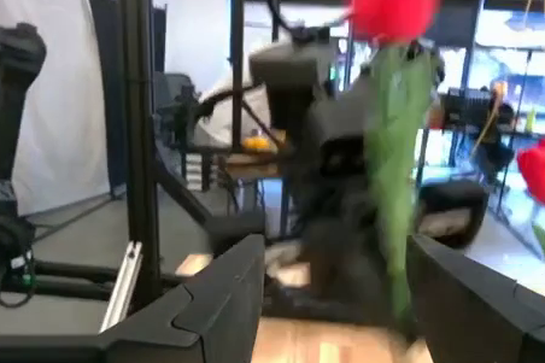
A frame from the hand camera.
Do you know how far the fingertips are from the held tulip at column 394, row 5? [centimeters]
10.4
